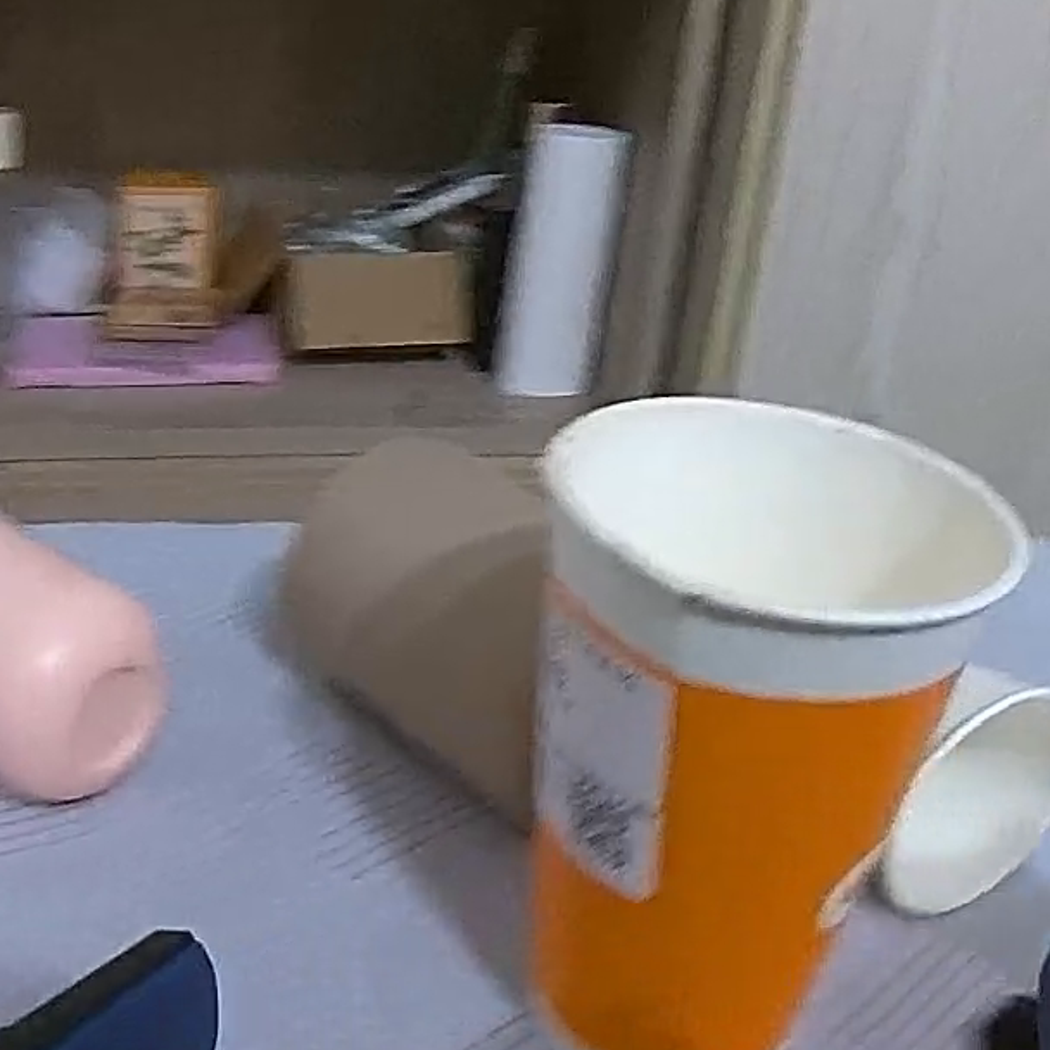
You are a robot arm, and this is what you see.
toward the orange paper cup at x=841, y=641, the camera-relative depth direction for the white paper cup at x=986, y=796: closer
the pink cup at x=26, y=664 is the destination; in depth from the camera, the orange paper cup at x=841, y=641 goes farther
For the pink cup at x=26, y=664 to get to the white paper cup at x=986, y=796, it must be dragged across the image to the right.
To place the orange paper cup at x=841, y=641 at the pink cup at x=26, y=664, the robot would have to move it horizontally to the left in the image.
